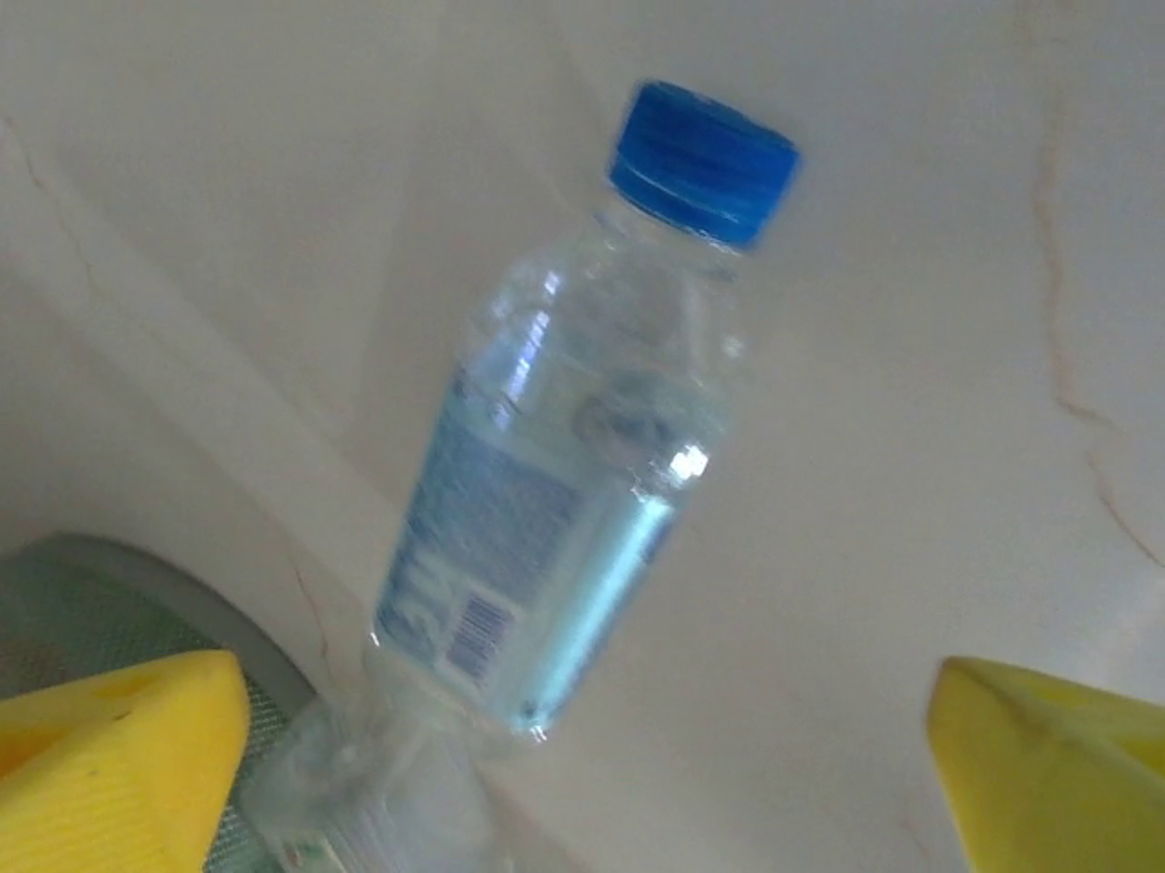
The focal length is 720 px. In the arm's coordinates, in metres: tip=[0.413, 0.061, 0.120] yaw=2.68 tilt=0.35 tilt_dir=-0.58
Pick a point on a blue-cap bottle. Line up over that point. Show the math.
Blue-cap bottle: pixel (565, 528)
Going straight down, the gripper lands at: (683, 501)
Error right in the image ≈ -0.021 m
Error up in the image ≈ -0.005 m
Image right, in the arm's axes = (cos(yaw), sin(yaw)) = (cos(2.68), sin(2.68)) = (-0.895, 0.445)
Image up, in the arm's axes = (-sin(yaw), cos(yaw)) = (-0.445, -0.895)
Move = error right × image right + error up × image up = -0.021 × (-0.895, 0.445) + (-0.005) × (-0.445, -0.895) = (0.021, -0.005) m
Goal = tip + move = (0.413, 0.061) + (0.021, -0.005) = (0.434, 0.056) m
Length of the move = √(0.021² + (-0.005)²) = 0.022 m
Already lined up (within 0.02 m)? 0.022 ≥ 0.02, so no
